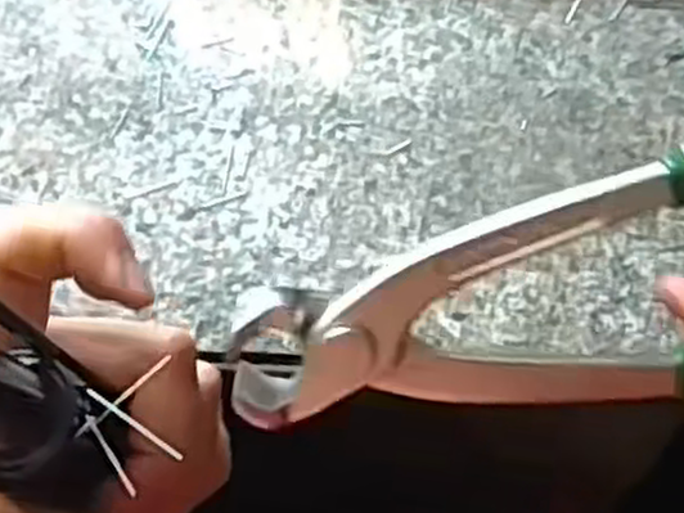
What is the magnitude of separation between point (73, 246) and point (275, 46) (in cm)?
19.7

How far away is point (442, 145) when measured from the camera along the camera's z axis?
373 mm

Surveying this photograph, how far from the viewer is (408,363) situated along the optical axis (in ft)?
0.720

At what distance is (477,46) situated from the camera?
385mm

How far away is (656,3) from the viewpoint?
38.4cm

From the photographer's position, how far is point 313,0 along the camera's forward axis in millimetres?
400

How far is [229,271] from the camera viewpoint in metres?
0.366

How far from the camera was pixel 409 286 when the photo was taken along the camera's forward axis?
21.0cm

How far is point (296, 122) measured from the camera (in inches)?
15.05

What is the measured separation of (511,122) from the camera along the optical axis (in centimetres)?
37.3

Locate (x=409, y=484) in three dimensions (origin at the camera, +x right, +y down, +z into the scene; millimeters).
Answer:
(78, 242, 1061)

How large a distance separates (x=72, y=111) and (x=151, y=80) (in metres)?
0.032

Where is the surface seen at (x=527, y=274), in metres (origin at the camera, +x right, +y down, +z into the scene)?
(0.069, 0.006, 0.352)

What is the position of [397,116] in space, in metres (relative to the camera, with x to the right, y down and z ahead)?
(0.023, -0.055, 0.379)
